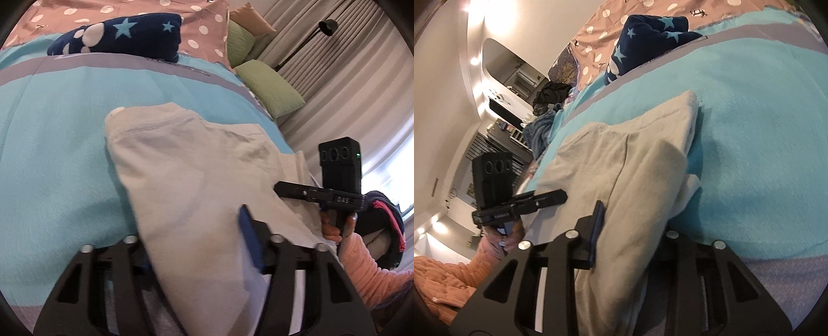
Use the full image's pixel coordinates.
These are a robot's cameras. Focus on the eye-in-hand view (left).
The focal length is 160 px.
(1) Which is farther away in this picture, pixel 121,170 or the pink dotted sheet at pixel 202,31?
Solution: The more distant is the pink dotted sheet at pixel 202,31.
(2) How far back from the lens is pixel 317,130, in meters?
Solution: Looks like 0.955 m.
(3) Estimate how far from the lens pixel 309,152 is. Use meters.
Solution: I'd say 1.042 m.
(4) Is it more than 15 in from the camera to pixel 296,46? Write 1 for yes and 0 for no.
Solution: 1
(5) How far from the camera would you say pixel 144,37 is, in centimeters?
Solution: 23.9 cm from the camera.
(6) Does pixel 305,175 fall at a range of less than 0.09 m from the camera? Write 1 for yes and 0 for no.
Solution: 0
